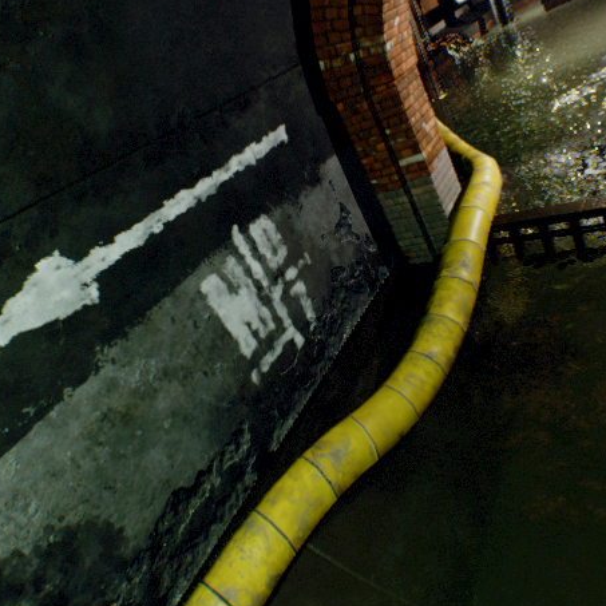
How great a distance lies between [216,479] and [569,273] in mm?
4183

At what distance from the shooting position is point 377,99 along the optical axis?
14.1 ft

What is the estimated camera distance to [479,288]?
4.95 m

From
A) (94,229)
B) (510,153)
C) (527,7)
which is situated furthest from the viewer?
(527,7)

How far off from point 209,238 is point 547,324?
3.41m

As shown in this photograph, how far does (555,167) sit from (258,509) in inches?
255

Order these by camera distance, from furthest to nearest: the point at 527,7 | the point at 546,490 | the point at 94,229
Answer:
the point at 527,7 → the point at 546,490 → the point at 94,229

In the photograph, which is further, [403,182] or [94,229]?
[403,182]

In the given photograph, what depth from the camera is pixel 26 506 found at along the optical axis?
2.38 m

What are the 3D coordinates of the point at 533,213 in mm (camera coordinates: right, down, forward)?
(2544, -1008, 4605)

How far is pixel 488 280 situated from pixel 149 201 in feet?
12.8

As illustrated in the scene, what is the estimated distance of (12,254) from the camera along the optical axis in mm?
2248

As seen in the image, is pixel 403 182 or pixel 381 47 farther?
pixel 403 182

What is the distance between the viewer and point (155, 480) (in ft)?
9.57

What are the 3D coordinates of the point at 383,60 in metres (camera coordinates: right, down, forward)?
(0.80, -2.40, 3.97)

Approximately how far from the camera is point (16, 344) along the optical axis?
2306 millimetres

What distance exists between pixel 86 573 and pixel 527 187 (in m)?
6.80

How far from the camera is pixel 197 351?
315 cm

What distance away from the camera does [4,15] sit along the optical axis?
1.86 meters

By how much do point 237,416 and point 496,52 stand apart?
1647 inches

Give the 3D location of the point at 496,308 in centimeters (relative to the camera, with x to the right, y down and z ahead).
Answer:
(209, 3, 461)

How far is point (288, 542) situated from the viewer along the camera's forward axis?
9.94 ft

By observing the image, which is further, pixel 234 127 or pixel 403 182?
pixel 403 182
